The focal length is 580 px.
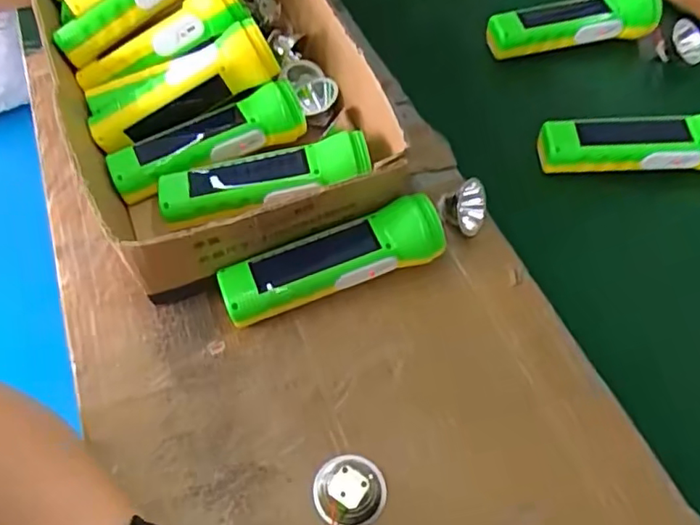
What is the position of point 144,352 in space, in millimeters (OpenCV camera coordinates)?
(-147, 64, 410)

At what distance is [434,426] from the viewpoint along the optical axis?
0.381 m

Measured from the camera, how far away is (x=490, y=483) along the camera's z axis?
36.4cm

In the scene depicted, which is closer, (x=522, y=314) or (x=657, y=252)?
(x=522, y=314)

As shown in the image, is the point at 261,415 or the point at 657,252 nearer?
the point at 261,415

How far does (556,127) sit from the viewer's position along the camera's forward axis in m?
0.503

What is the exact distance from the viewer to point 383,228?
41.8 centimetres

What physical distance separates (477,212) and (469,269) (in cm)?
5.0

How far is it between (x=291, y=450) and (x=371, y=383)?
6.9cm

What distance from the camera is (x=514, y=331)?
420 millimetres

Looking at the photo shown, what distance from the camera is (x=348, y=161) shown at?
0.446 metres

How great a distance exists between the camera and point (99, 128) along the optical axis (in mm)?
462

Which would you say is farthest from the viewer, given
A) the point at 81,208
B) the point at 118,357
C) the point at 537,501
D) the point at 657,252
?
the point at 657,252

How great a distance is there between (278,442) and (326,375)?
5.5cm

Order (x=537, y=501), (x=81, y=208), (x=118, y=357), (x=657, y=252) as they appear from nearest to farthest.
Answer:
(x=537, y=501) → (x=118, y=357) → (x=81, y=208) → (x=657, y=252)

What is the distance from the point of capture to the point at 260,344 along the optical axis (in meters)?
0.414

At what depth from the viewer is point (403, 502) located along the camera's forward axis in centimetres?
35.7

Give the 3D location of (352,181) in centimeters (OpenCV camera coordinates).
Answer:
(0.1, -5.5, 39.3)

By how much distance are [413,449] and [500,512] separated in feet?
0.206

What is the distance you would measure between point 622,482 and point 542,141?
0.279 m

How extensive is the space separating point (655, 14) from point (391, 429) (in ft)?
1.618

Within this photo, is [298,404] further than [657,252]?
No

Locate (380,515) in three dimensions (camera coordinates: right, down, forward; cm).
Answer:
(1.8, 15.4, 35.3)
